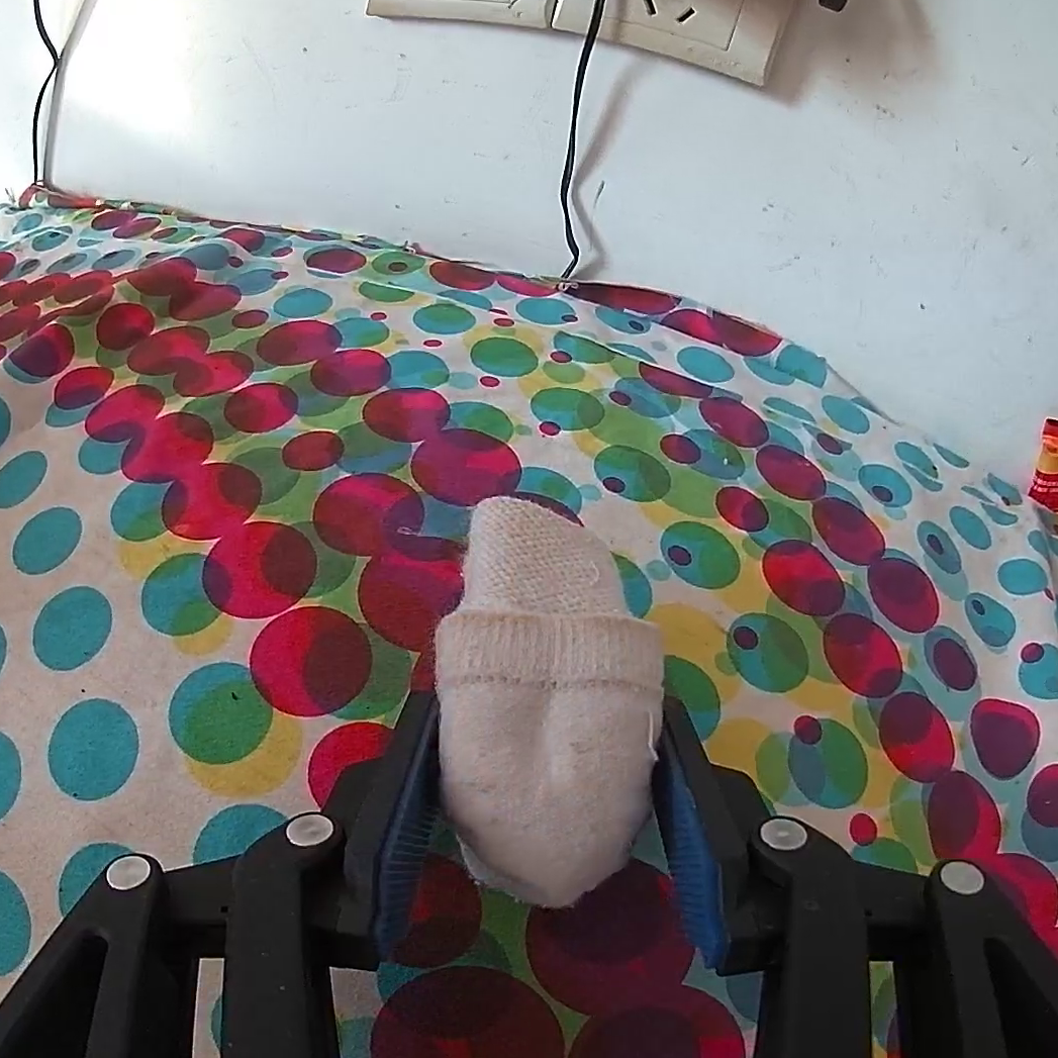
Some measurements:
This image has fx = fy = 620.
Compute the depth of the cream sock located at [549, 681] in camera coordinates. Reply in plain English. Around 10.1 cm.
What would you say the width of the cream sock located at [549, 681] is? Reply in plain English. Just about 3.7 cm.
